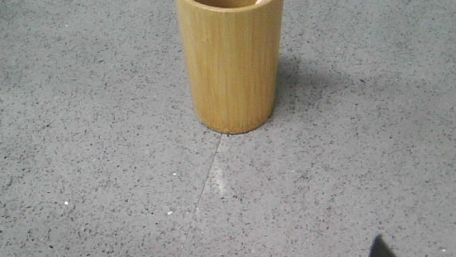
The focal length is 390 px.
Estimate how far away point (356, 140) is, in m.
0.368
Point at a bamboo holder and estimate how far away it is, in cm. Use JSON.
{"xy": [230, 33], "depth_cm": 27.7}
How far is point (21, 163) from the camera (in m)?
0.358
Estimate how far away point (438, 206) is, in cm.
32.9
